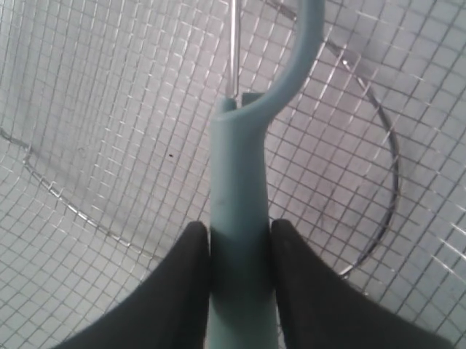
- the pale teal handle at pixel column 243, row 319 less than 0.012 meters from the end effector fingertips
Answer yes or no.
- No
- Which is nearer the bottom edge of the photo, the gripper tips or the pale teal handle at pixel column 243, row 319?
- The pale teal handle at pixel column 243, row 319
